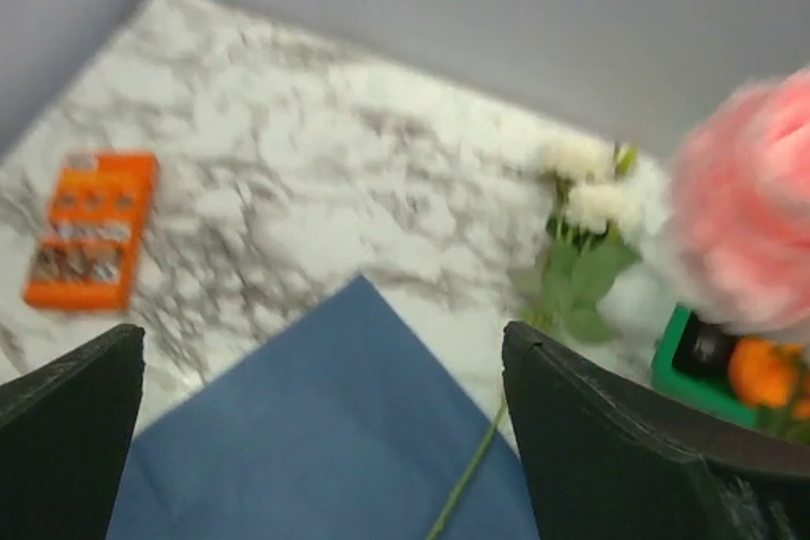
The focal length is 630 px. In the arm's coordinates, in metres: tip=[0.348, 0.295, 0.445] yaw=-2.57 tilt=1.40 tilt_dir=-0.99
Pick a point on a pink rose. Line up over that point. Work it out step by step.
Pink rose: pixel (759, 196)
Spot straight below the gripper: (384, 536)
Gap right in the image ≈ 0.110 m
Gap up in the image ≈ 0.031 m
Image right, in the arm's axes = (cos(yaw), sin(yaw)) = (cos(-2.57), sin(-2.57)) = (-0.841, -0.541)
Image up, in the arm's axes = (-sin(yaw), cos(yaw)) = (0.541, -0.841)
Move = gap right × image right + gap up × image up = 0.110 × (-0.841, -0.541) + 0.031 × (0.541, -0.841) = (-0.076, -0.086) m
Goal = tip + move = (0.348, 0.295) + (-0.076, -0.086) = (0.272, 0.209) m
Length of the move = √((-0.076)² + (-0.086)²) = 0.115 m
Lined up to begin with (within 0.02 m)? 0.115 ≥ 0.02, so no
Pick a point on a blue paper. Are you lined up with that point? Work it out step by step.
Blue paper: pixel (280, 501)
Spot straight below the gripper: (384, 536)
Gap right in the image ≈ -0.087 m
Gap up in the image ≈ 0.030 m
Image right, in the arm's axes = (cos(yaw), sin(yaw)) = (cos(-2.57), sin(-2.57)) = (-0.841, -0.541)
Image up, in the arm's axes = (-sin(yaw), cos(yaw)) = (0.541, -0.841)
Move = gap right × image right + gap up × image up = -0.087 × (-0.841, -0.541) + 0.030 × (0.541, -0.841) = (0.089, 0.022) m
Goal = tip + move = (0.348, 0.295) + (0.089, 0.022) = (0.437, 0.317) m
Length of the move = √(0.089² + 0.022²) = 0.092 m
Lined up (within 0.02 m)? 0.092 ≥ 0.02, so no
